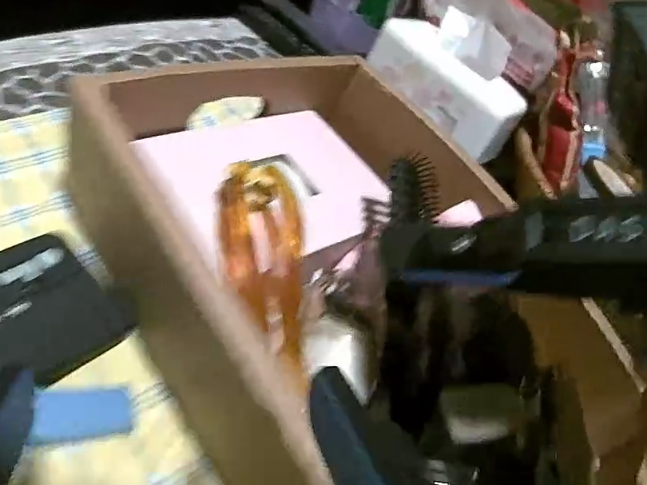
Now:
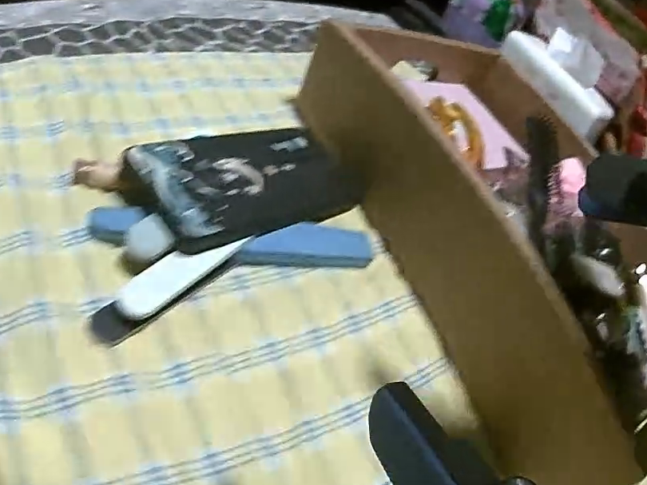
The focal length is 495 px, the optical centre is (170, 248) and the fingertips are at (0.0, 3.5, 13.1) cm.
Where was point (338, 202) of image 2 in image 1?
[87, 346]
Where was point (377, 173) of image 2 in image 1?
[146, 292]
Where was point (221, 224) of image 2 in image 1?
out of view
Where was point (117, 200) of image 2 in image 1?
out of view
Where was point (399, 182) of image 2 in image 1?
[167, 307]
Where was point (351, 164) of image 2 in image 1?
[120, 275]
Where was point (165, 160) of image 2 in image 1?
out of view
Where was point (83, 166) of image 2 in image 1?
out of view
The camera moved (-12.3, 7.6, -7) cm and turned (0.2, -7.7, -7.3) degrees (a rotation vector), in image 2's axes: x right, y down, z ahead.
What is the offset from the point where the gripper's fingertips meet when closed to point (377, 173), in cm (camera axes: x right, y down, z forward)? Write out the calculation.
Same point in image 1: (146, 292)
Lens distortion: too large to triangulate
Depth by eye: about 30.8 cm
Right of the camera: about 13.8 cm
Down from the camera: about -5.0 cm
Offset = (right, down, depth) - fingertips = (13.8, -5.0, 30.8) - (0.0, 3.5, 13.1) = (13.8, -8.5, 17.7) cm
Between the fingers? no
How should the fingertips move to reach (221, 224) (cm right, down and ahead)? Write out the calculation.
Same point in image 1: out of view, so can't triangulate
Depth by eye: about 25.6 cm
Right of the camera = (x - centre x) * depth / focal length = (221 - 170) * 25.6 / 495 = 2.6 cm
Down from the camera = (y - centre y) * depth / focal length = (224 - 248) * 25.6 / 495 = -1.2 cm
Offset = (right, down, depth) - fingertips = (2.6, -1.2, 25.6) - (0.0, 3.5, 13.1) = (2.6, -4.7, 12.5) cm
Between the fingers? no
